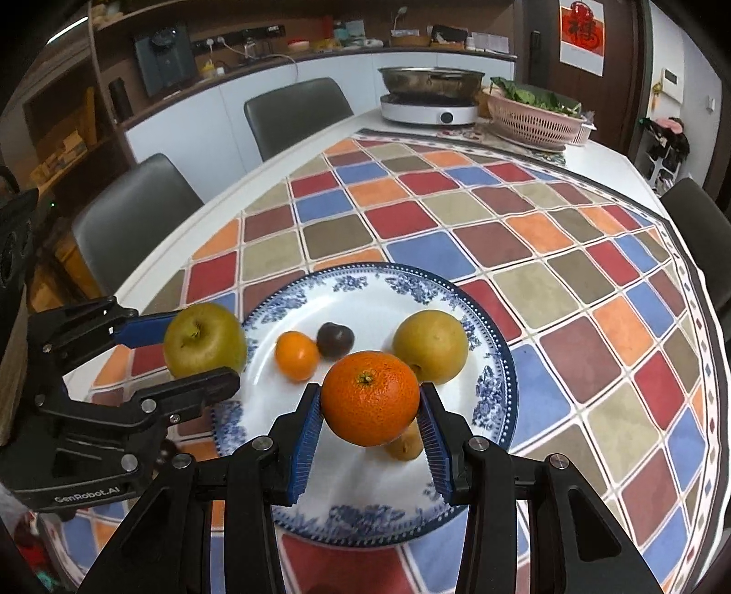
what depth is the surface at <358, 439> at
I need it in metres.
0.10 metres, roughly.

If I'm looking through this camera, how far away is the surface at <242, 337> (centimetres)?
It's about 14 centimetres away.

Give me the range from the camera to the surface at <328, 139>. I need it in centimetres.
Depth: 53 centimetres.

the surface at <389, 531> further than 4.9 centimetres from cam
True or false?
True

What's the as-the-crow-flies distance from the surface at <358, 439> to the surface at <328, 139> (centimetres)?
I'd say 62 centimetres.

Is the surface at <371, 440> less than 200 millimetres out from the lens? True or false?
True

